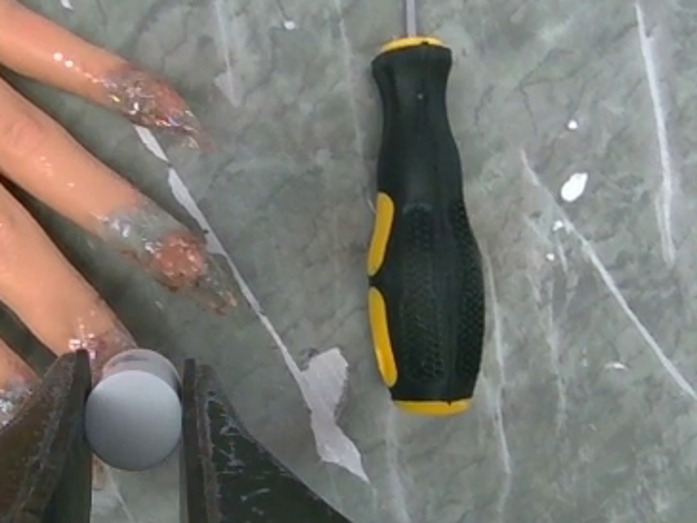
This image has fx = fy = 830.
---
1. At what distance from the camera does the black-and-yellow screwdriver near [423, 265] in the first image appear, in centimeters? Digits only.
18.5
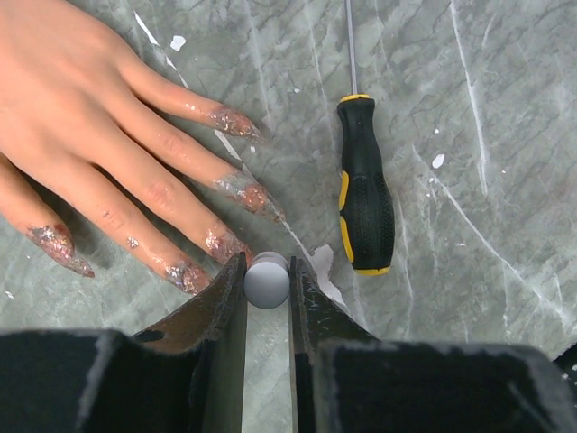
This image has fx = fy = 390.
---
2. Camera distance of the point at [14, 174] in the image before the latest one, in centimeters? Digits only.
16.7
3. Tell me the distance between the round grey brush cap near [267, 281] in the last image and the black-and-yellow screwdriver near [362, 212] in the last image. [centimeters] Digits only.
7.9
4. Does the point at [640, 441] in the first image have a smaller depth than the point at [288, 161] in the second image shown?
No
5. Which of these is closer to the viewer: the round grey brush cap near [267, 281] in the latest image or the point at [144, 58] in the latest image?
round grey brush cap near [267, 281] in the latest image
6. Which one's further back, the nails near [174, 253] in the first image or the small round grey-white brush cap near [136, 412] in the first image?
nails
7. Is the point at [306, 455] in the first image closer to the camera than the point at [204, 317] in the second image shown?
No
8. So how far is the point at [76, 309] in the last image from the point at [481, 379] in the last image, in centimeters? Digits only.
19.5
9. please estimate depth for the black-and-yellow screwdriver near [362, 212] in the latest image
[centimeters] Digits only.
17.7
